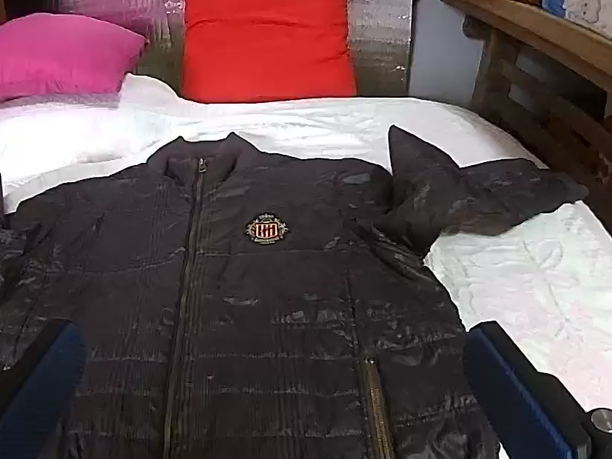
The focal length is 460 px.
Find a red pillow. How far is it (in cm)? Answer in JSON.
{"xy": [263, 34], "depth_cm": 103.4}
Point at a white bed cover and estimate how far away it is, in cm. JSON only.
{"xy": [593, 325], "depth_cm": 38.7}
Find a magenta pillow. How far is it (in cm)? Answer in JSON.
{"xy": [38, 54], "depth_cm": 77.2}
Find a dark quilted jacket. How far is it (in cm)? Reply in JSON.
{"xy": [276, 449], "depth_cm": 30.1}
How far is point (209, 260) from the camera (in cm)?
49.3
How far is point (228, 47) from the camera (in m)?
1.025
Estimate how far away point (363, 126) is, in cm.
81.8
